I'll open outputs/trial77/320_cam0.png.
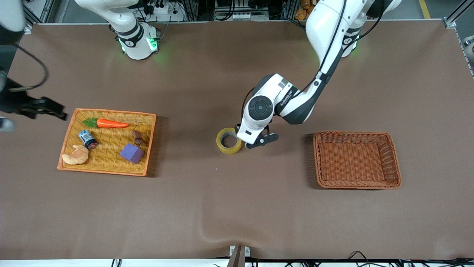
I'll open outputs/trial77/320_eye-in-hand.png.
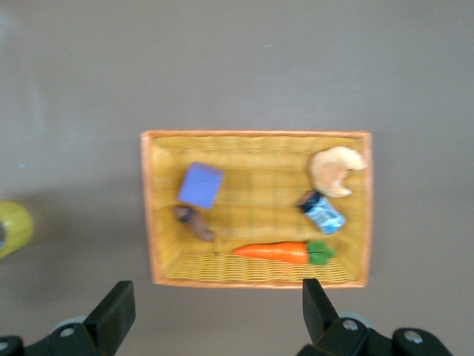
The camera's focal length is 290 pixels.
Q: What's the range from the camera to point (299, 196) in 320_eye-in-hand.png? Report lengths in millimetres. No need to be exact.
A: 566
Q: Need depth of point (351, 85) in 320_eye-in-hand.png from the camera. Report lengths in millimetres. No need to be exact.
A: 542
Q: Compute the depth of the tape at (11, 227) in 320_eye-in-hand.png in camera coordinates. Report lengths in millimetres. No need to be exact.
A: 549
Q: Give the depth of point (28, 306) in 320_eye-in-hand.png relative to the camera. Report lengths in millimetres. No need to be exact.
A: 615
